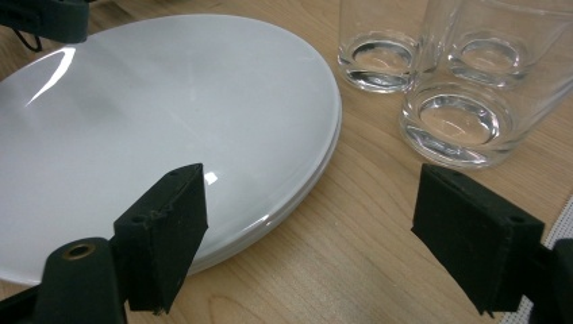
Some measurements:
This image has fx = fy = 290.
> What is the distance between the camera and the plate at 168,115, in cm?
18.9 centimeters
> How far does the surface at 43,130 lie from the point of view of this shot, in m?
0.169 meters
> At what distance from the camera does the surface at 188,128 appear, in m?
0.181 meters
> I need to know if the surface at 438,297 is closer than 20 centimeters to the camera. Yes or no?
Yes
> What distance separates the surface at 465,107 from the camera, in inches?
5.6 inches
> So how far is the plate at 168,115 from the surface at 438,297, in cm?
17.7 centimeters
